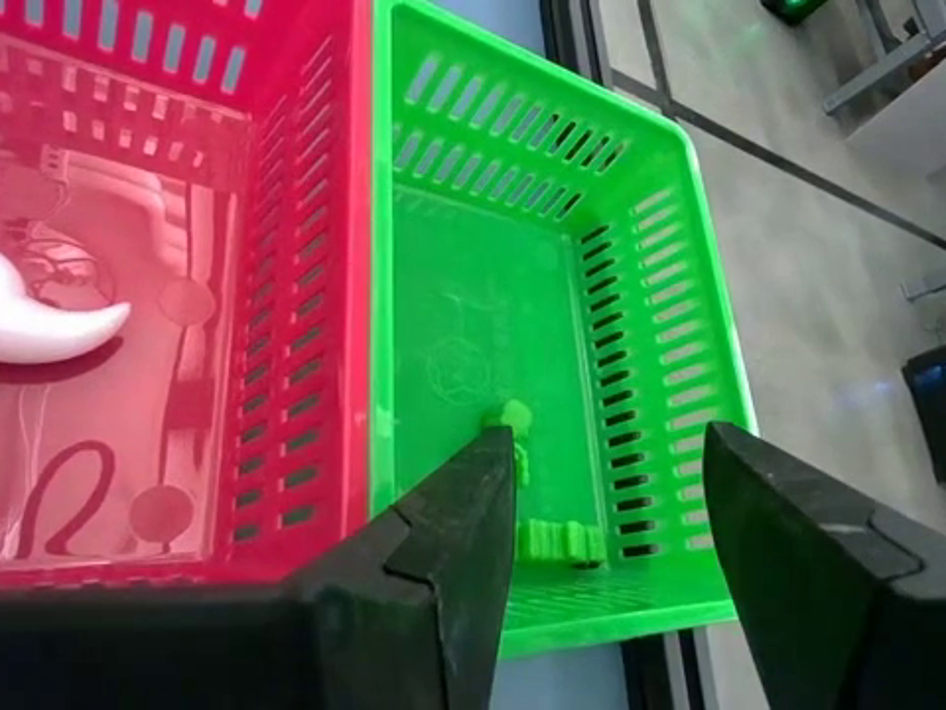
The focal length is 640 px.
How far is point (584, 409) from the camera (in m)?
0.219
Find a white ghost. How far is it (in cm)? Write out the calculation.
Location: (10, 322)
Endpoints: (7, 258), (25, 363)
Span in pixels = sqrt((25 - 7)^2 + (363 - 258)^2) = 107 px
True span ≈ 2.1 cm
Depth = focal length * true span / span in pixels = 640 * 2.1 / 107 = 12.6 cm
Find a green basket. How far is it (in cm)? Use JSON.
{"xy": [663, 235], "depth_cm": 21.5}
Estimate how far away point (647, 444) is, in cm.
20.4
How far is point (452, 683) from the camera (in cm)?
6.9
